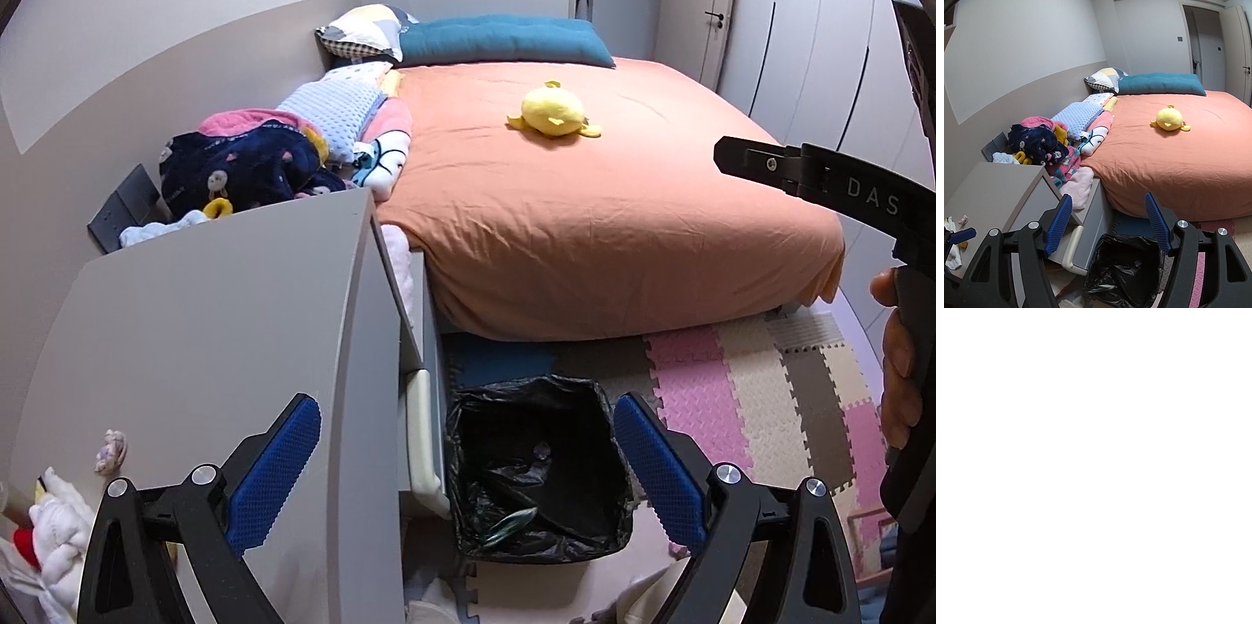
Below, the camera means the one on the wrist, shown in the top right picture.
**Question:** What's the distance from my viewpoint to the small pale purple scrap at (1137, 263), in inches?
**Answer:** 25.3

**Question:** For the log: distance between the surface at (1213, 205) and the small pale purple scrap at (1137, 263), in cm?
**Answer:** 55.7

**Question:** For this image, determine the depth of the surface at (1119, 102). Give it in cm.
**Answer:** 148.9

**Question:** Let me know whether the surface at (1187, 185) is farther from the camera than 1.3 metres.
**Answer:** no

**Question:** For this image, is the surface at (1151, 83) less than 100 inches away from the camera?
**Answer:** yes

